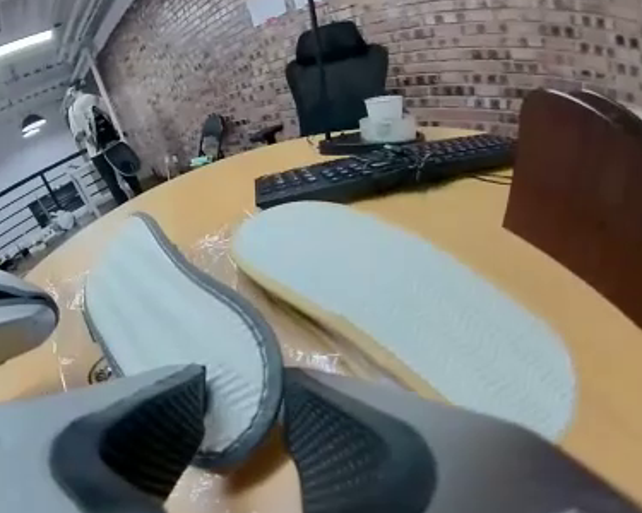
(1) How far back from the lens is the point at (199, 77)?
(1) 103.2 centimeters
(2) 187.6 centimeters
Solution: 2
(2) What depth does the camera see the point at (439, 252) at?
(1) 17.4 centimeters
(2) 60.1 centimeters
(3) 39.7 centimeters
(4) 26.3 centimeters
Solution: 1
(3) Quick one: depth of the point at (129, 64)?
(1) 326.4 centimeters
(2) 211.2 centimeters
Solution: 2
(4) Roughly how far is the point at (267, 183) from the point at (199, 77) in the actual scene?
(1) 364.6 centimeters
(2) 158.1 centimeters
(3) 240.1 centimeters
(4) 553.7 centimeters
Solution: 3
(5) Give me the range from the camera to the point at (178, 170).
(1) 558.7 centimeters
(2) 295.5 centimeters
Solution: 2
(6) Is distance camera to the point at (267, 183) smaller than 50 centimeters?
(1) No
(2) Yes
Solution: 2
